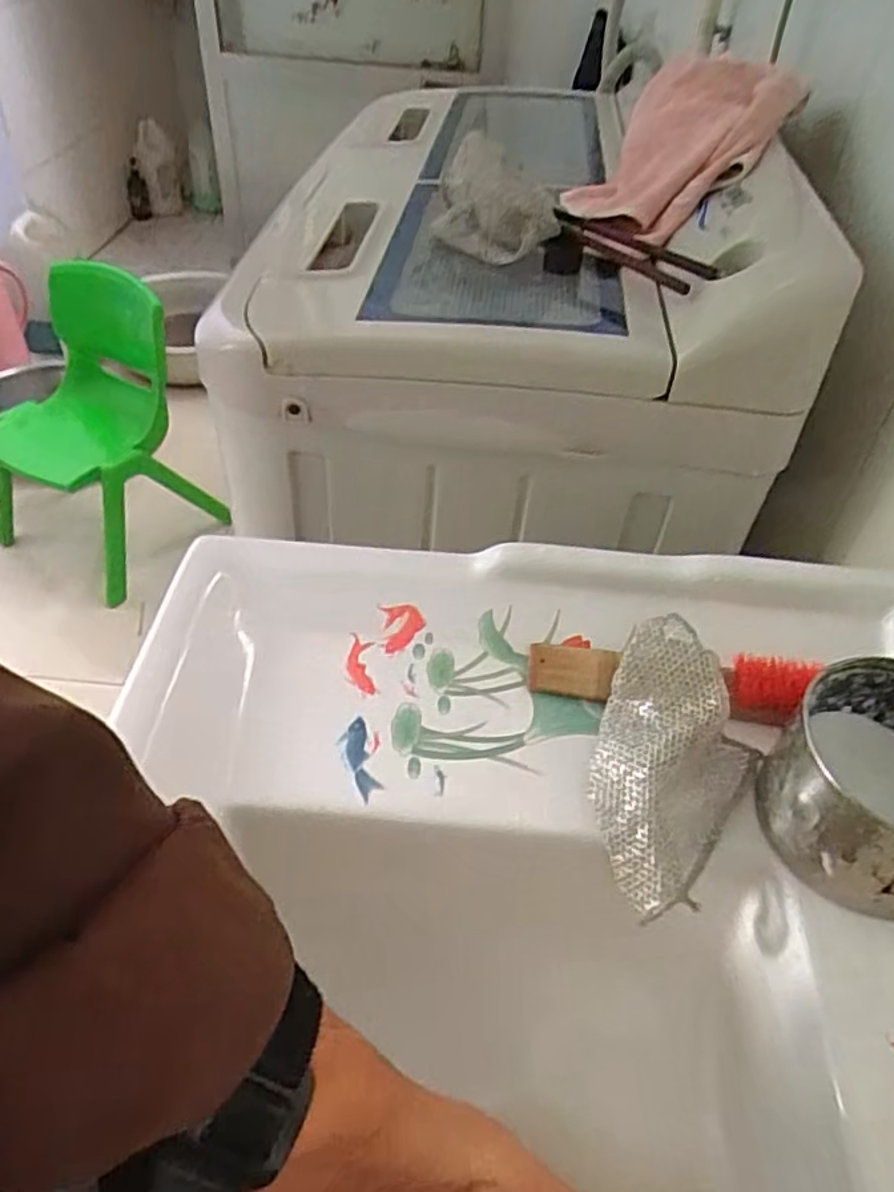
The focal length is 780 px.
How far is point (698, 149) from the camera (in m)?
0.637
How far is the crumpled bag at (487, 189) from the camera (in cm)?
60.4
